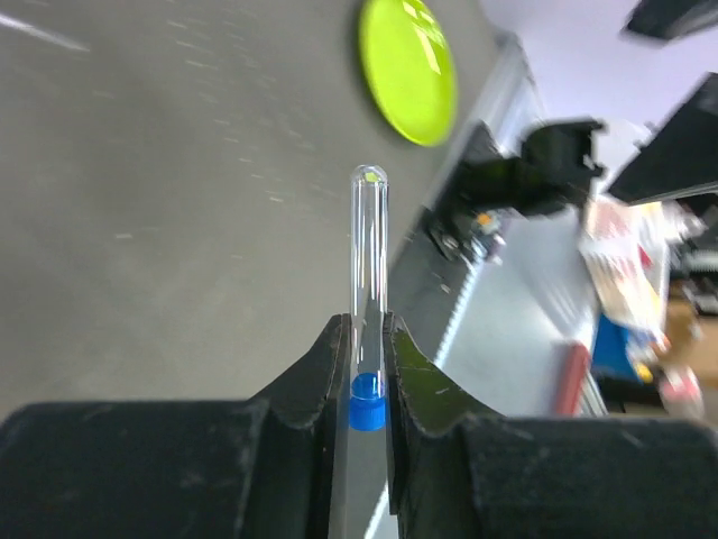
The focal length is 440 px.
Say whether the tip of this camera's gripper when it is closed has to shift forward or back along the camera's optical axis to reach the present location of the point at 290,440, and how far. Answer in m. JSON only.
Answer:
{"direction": "back", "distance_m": 0.106}

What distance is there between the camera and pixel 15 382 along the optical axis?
0.207 m

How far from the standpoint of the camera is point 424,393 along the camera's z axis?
3.24 inches

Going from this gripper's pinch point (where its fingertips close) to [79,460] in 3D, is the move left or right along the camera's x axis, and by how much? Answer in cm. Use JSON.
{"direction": "left", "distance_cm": 2.2}

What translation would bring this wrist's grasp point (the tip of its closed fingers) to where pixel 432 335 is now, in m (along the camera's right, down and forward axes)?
(0.071, 0.050, 0.319)

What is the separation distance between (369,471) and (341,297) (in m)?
0.157

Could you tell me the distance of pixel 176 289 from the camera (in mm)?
267

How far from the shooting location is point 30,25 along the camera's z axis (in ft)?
0.710

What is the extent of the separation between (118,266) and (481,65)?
53.0cm

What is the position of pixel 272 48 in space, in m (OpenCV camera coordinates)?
(-0.070, -0.166, 0.327)

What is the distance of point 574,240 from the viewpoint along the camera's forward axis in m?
0.845

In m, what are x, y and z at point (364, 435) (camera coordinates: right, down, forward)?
(-0.001, 0.144, 0.384)

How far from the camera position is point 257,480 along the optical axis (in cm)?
4.1

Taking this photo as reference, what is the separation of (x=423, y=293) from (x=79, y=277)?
0.314 meters

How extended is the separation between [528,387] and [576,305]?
0.264 meters

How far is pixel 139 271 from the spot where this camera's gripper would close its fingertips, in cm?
16.7

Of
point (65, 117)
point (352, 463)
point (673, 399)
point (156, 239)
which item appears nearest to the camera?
point (65, 117)

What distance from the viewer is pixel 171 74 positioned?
0.269 metres

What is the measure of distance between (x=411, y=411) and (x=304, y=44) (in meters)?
0.351

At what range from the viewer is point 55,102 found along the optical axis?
0.731ft

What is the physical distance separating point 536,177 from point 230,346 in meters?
0.325

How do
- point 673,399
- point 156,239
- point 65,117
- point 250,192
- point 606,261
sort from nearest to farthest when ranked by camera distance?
point 65,117
point 156,239
point 250,192
point 606,261
point 673,399

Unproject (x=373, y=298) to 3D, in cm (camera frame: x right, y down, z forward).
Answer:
(0.3, 0.9, 14.1)

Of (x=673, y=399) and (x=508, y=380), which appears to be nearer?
(x=508, y=380)

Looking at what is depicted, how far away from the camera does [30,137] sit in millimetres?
215

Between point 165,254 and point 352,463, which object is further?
point 352,463
